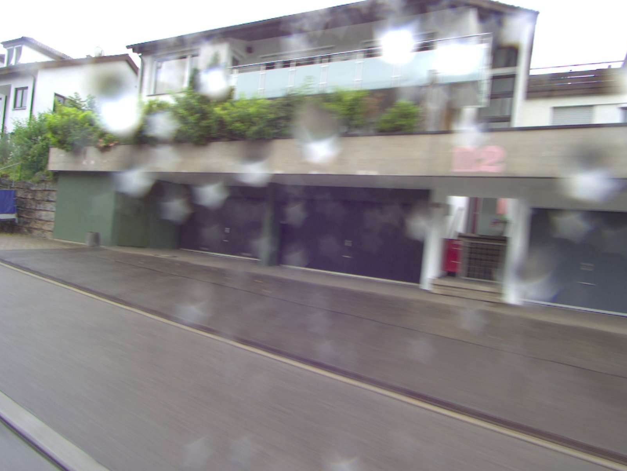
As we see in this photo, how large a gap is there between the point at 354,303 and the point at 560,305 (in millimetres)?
4874

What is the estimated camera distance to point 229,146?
1056 cm

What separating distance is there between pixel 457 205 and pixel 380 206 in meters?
3.24

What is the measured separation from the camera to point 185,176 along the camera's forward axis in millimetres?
12366

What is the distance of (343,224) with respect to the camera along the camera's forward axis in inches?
456

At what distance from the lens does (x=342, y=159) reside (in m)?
8.97

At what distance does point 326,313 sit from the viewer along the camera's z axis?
21.4 feet

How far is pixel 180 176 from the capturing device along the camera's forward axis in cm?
1261

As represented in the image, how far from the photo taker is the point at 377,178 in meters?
9.16

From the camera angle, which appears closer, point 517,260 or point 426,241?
point 517,260

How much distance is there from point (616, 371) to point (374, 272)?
659 centimetres

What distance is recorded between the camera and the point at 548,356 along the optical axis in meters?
5.16

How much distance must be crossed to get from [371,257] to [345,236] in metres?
1.02

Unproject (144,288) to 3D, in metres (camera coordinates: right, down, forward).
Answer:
(-3.27, 0.99, 7.43)

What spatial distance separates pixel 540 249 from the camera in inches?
351

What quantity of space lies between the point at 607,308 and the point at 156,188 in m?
13.9

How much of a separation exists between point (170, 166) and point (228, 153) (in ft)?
7.30

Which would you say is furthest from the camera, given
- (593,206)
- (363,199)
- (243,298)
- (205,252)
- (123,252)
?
(205,252)

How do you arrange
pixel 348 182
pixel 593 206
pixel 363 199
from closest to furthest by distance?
pixel 593 206
pixel 348 182
pixel 363 199

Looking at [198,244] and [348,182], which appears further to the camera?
[198,244]

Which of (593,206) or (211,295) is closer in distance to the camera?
(211,295)

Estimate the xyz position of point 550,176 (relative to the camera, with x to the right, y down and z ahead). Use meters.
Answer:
(4.26, -1.01, 7.04)

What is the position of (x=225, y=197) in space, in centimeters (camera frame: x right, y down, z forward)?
(-321, -134, 1406)
